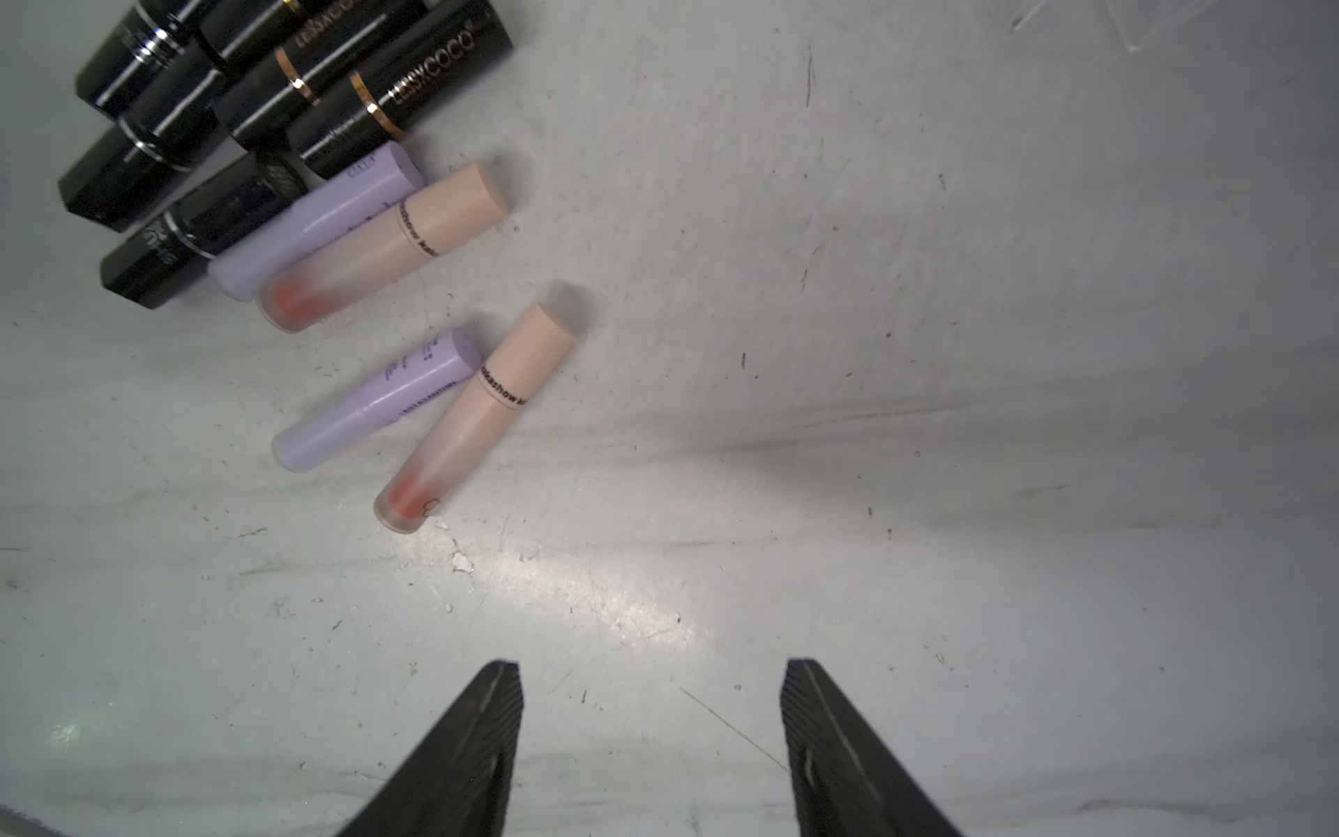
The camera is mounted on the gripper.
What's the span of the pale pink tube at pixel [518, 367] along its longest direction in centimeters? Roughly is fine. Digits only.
9

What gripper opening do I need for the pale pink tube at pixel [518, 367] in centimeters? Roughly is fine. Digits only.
2

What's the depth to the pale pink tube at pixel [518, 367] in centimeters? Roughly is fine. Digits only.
17

